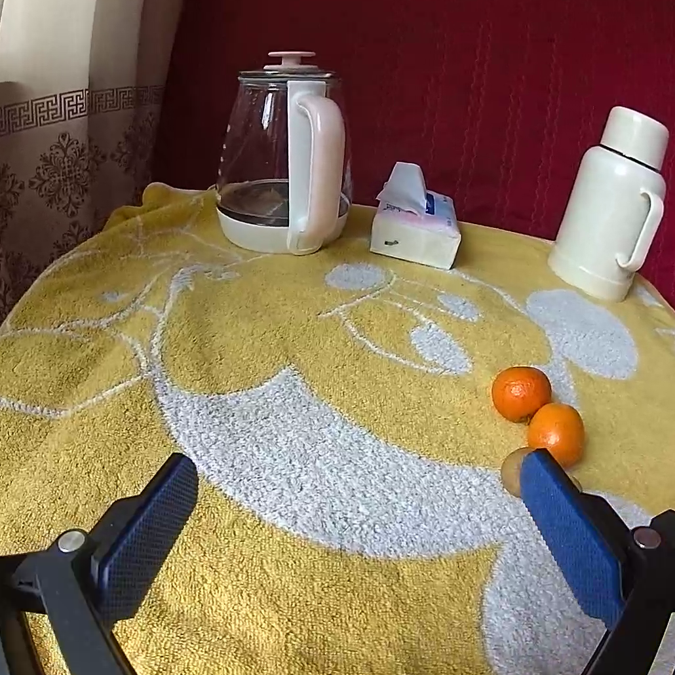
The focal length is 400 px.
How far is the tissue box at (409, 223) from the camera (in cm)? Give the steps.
Physical size ~ 9.2 cm
Edge pixels: (375, 215), (460, 236)
Apparent size = sqrt((460 - 375)**2 + (236 - 215)**2) = 88 px
Depth = focal length * physical size / apparent size = 400 * 9.2 / 88 = 41.8 cm
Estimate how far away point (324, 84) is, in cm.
32.0
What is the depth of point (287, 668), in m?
0.115
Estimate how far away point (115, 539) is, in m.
0.066
